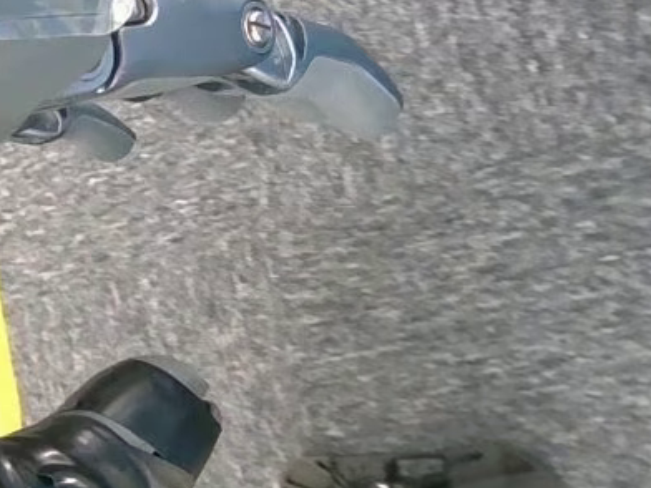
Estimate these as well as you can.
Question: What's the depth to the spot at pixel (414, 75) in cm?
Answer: 64.4 cm

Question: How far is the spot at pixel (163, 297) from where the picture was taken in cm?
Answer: 70.9 cm

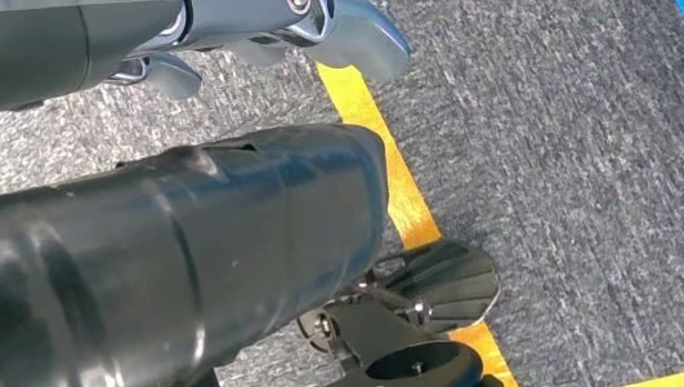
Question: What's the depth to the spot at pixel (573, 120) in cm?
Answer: 60.7 cm

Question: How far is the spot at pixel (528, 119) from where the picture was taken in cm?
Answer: 61.7 cm

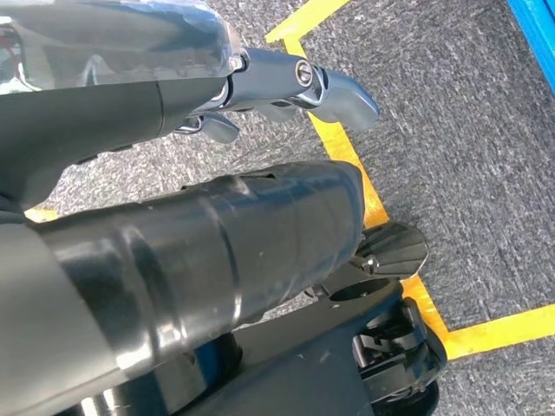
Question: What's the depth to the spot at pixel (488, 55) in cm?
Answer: 55.3 cm

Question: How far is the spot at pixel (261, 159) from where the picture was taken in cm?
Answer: 70.9 cm

